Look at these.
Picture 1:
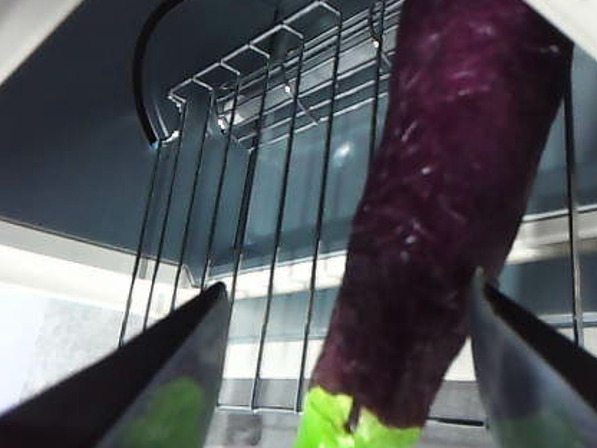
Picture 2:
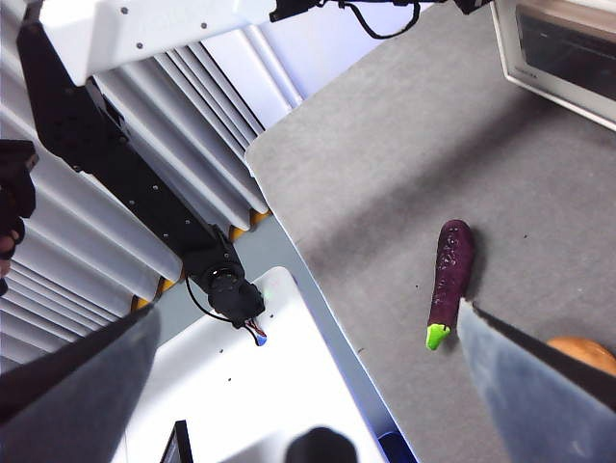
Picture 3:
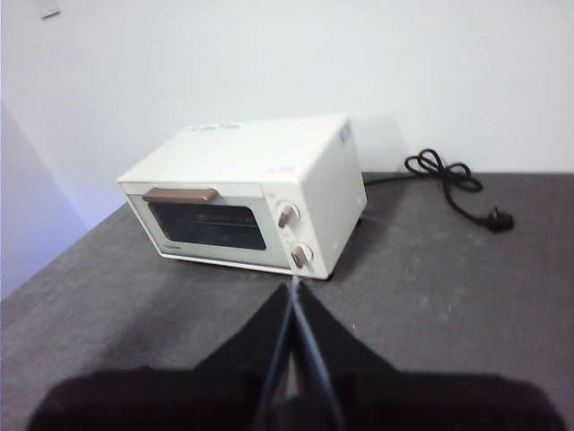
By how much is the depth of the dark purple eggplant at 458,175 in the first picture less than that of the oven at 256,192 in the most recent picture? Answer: 0.435 m
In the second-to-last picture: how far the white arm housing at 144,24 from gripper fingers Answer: 0.329 m
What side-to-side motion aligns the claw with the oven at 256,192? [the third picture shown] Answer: 0.052 m left
